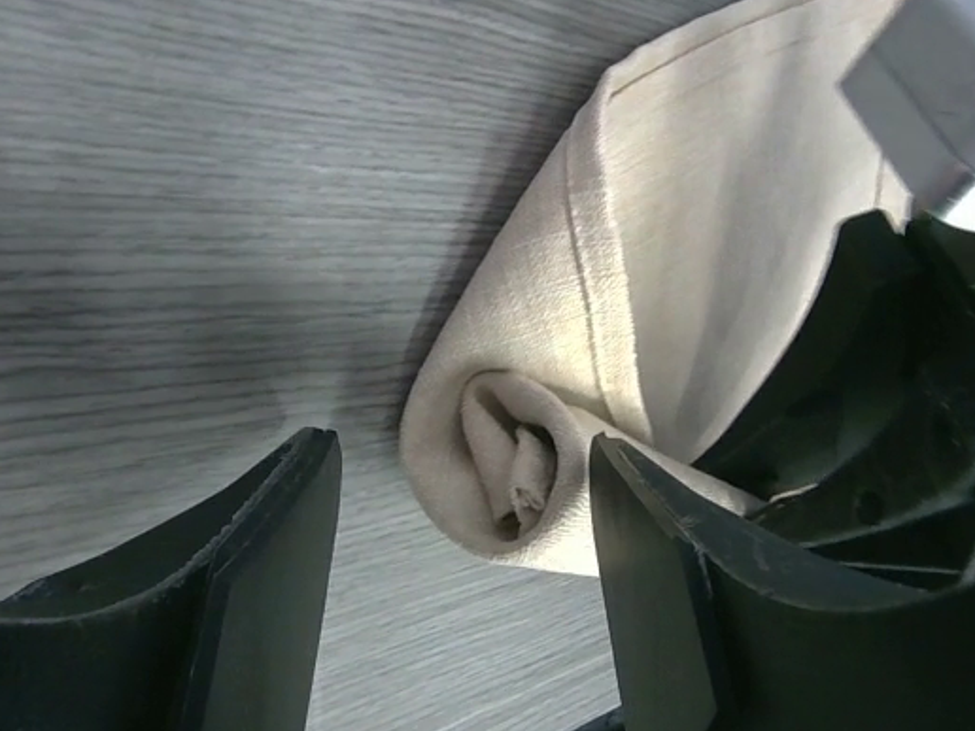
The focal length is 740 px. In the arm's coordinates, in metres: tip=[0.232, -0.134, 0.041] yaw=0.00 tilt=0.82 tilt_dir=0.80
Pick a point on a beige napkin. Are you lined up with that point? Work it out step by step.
Beige napkin: pixel (649, 278)
Where the gripper would land if lowered vertically: (386, 402)
Error right in the image ≈ 0.089 m
Error up in the image ≈ 0.018 m
Image right, in the arm's axes = (cos(yaw), sin(yaw)) = (cos(0.00), sin(0.00)) = (1.000, 0.000)
Image up, in the arm's axes = (-sin(yaw), cos(yaw)) = (0.000, 1.000)
Move = error right · image right + error up · image up = 0.089 · (1.000, 0.000) + 0.018 · (0.000, 1.000) = (0.089, 0.018) m
Goal = tip + move = (0.232, -0.134) + (0.089, 0.018) = (0.321, -0.116) m
Length of the move = √(0.089² + 0.018²) = 0.091 m
Lined up (within 0.02 m)? 0.091 ≥ 0.02, so no
